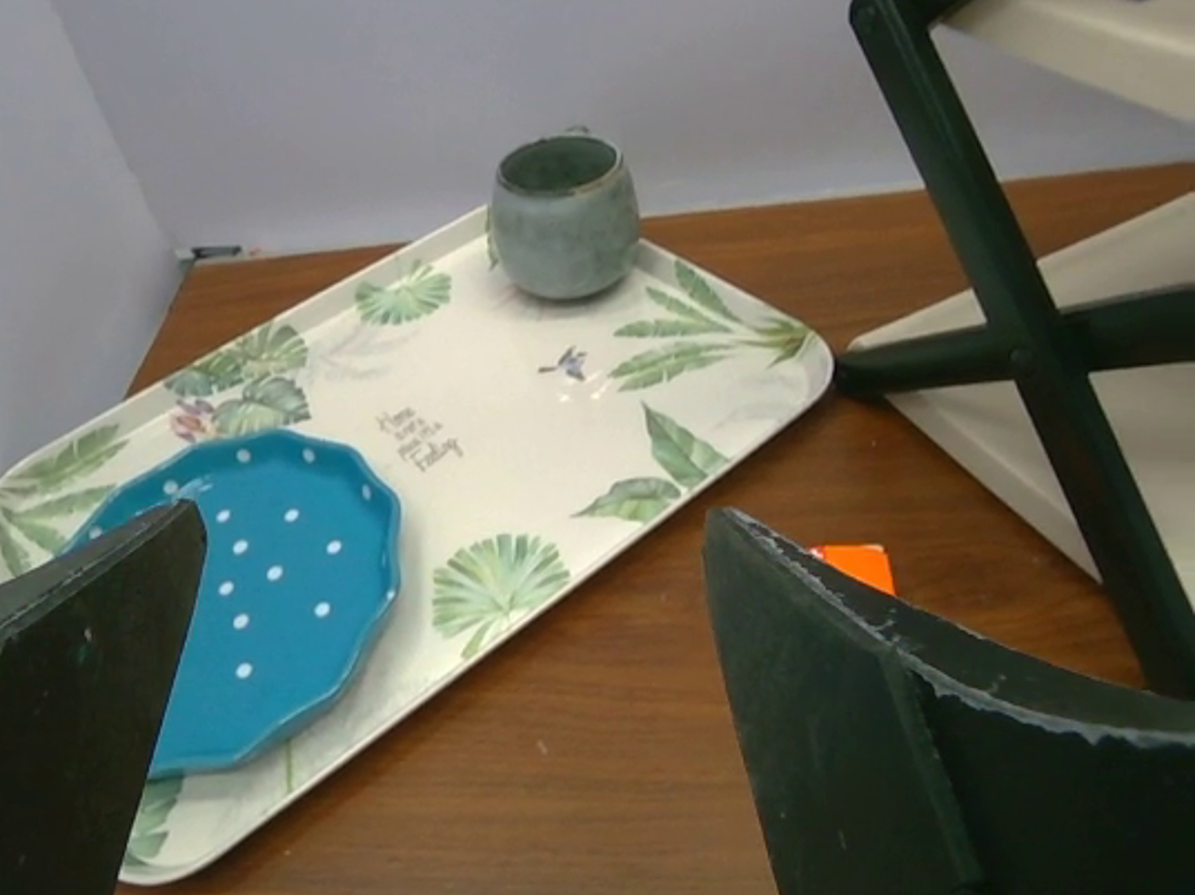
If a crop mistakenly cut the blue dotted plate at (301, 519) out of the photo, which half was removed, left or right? left
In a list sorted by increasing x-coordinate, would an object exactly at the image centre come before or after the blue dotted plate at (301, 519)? after
